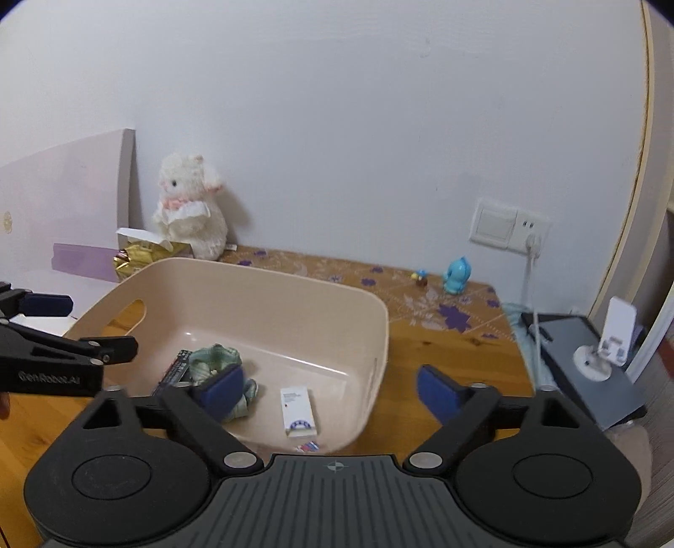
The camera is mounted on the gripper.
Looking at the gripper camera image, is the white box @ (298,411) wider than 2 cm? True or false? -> True.
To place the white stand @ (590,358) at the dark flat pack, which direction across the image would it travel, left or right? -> left
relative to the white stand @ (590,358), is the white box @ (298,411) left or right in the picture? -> left
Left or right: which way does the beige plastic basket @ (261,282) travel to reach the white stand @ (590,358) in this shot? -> right
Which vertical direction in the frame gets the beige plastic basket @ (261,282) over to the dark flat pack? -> down
